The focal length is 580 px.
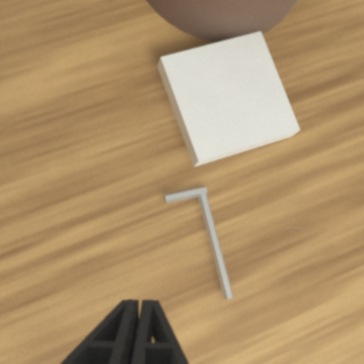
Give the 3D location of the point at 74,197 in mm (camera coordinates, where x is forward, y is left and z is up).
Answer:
(233, 43, -6)

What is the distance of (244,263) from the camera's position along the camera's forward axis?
9.46 inches

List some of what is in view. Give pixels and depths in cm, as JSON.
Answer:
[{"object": "hex key", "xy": [210, 231], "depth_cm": 23.7}, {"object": "tile", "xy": [227, 98], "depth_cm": 24.5}]

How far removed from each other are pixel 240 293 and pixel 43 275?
7.9 cm

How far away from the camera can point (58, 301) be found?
0.22 m

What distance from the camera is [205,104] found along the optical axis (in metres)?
0.24

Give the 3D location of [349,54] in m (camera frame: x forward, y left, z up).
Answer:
(0.272, -0.079, 0.060)

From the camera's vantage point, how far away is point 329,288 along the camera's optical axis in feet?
0.80

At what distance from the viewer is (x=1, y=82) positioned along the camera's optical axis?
0.780 ft

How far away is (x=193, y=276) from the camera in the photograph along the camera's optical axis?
235mm

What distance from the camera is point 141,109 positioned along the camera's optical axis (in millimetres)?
246

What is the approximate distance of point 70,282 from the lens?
0.740 feet
